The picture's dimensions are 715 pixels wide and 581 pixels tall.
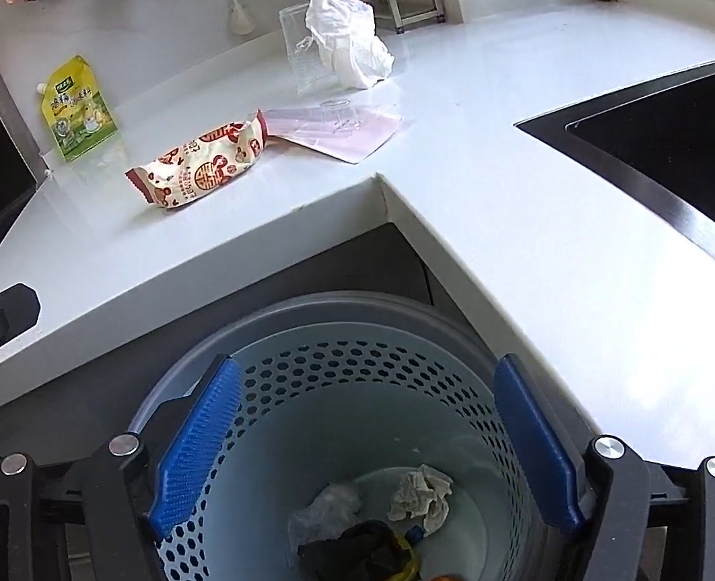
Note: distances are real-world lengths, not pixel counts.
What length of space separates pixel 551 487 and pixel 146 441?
3.41 inches

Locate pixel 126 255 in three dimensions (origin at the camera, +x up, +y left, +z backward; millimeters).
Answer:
(23, 165, -263)

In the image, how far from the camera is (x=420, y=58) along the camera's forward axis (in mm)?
392

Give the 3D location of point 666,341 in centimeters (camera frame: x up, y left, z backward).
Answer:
(-2.0, -10.7, -11.4)

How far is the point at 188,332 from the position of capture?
0.899ft

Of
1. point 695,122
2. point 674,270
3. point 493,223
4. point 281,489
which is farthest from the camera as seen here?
point 281,489

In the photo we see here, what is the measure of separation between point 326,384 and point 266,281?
0.11 metres

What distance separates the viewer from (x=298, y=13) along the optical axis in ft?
1.10

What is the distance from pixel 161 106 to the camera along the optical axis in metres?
0.65

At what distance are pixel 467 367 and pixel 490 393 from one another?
2.1 cm

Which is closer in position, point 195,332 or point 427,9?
point 195,332

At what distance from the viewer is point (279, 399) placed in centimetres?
32.7

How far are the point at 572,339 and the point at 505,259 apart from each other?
0.05 m

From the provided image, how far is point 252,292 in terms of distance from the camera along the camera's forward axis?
0.886ft

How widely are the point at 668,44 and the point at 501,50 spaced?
208 millimetres

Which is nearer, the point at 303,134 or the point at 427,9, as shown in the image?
the point at 303,134

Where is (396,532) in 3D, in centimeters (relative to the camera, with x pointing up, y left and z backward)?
(-24.4, -3.7, -36.5)

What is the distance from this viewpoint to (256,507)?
0.34m

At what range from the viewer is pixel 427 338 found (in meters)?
0.24

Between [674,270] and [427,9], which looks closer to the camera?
[674,270]

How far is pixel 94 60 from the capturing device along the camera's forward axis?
0.56m

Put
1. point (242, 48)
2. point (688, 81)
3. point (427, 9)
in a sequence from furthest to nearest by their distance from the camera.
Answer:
1. point (242, 48)
2. point (427, 9)
3. point (688, 81)

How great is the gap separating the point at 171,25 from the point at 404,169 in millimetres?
639
